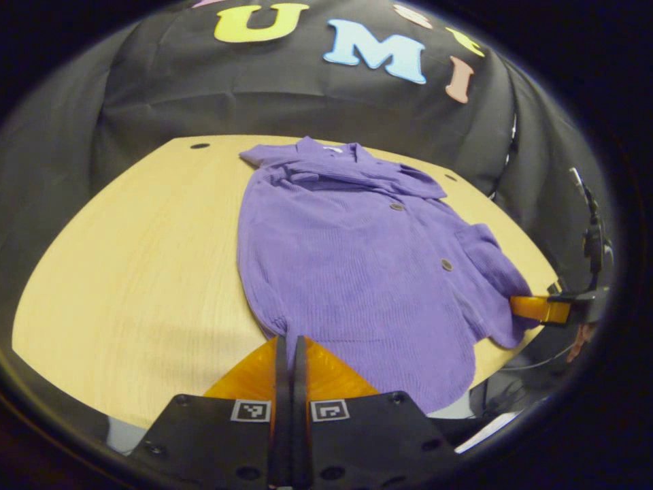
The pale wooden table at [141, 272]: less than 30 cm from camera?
Yes

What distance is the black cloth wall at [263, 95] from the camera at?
That's 52.7 cm.

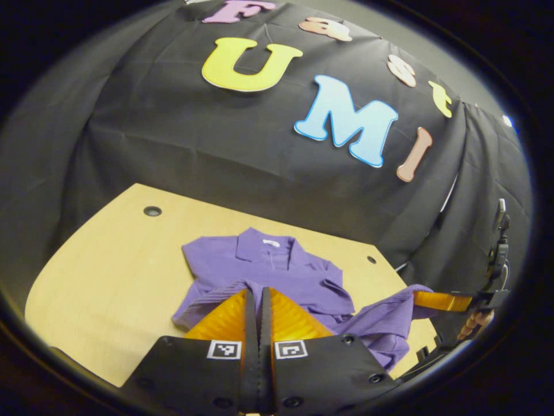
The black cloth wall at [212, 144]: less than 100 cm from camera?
Yes

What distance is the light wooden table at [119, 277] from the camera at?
That's 22.0 cm.

